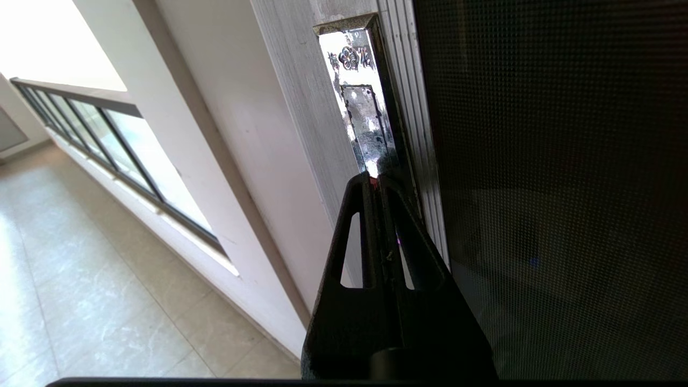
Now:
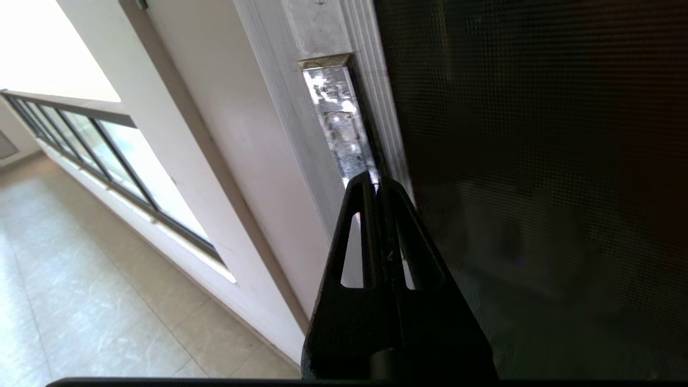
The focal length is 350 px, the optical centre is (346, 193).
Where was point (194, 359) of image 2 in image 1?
[196, 350]
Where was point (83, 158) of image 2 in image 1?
[90, 147]
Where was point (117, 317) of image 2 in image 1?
[121, 307]
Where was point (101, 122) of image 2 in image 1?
[108, 112]
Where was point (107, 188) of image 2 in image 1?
[114, 178]
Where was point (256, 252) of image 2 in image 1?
[259, 246]
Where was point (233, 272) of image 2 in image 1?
[236, 265]
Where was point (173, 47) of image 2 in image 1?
[180, 35]
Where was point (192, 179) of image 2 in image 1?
[196, 171]
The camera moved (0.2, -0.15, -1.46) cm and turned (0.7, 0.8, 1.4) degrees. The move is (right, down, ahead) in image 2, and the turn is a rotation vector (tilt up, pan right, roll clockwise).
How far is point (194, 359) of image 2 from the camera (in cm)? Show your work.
Same point in image 1: (196, 350)
Lens distortion: small
With the camera's turn undone = (196, 350) rotated by (-0.7, -0.8, -1.4) degrees = (193, 360)
Disparity in x = 193 - 194 = -1 px, too small to triangulate
Depth: about 178.9 cm
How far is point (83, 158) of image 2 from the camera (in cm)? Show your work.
Same point in image 1: (90, 147)
Lens distortion: small
With the camera's turn undone = (90, 147) rotated by (-0.7, -0.8, -1.4) degrees = (82, 157)
Disparity in x = 82 - 83 = -1 px, too small to triangulate
Depth: about 314.2 cm
